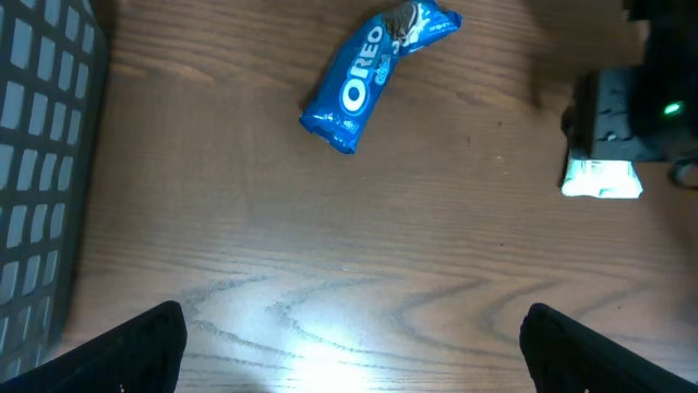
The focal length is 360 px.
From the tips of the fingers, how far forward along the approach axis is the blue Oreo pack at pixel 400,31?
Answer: about 28.0cm
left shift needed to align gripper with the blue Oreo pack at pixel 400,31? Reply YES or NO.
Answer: NO
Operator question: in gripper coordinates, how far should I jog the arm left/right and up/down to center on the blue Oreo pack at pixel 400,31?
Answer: 4.4cm right, 6.7cm up
